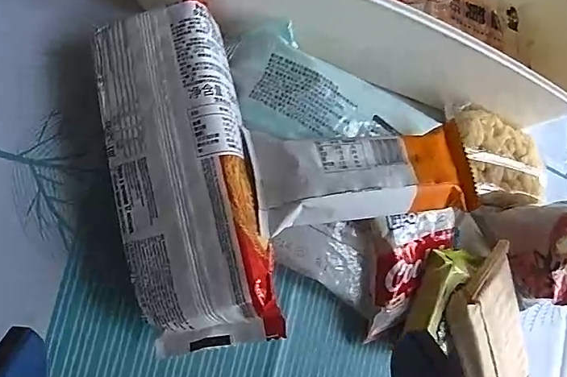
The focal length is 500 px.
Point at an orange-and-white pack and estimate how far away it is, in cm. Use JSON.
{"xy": [362, 173], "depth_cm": 22.0}
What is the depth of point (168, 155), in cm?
20.8
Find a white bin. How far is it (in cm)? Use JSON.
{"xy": [346, 36], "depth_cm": 25.2}
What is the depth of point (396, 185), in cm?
22.1
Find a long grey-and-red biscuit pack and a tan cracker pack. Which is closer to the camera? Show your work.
Long grey-and-red biscuit pack: at (177, 181), depth ≈ 20.5 cm
Tan cracker pack: at (487, 334), depth ≈ 24.1 cm
Depths: 20.5 < 24.1
Answer: long grey-and-red biscuit pack
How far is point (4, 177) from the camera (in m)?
0.23
